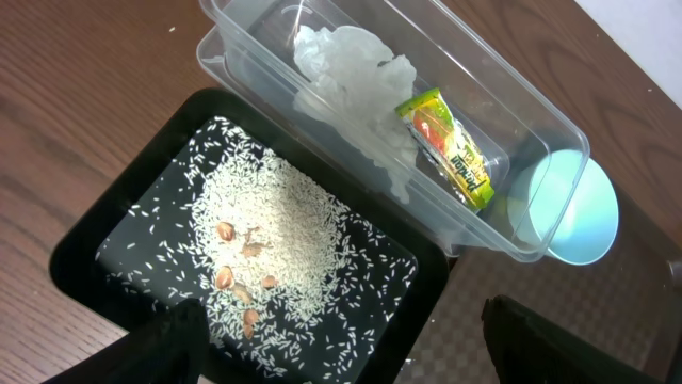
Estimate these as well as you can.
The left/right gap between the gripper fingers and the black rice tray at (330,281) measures 0.011 m to the left.
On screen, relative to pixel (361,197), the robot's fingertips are lower.
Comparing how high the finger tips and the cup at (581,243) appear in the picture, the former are lower.
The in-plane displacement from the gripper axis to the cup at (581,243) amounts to 0.259 m to the right and 0.142 m down.
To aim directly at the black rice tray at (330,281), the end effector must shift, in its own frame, down.
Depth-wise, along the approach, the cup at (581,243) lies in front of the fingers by 0.241 m.
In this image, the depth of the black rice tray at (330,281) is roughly 0.323 m.
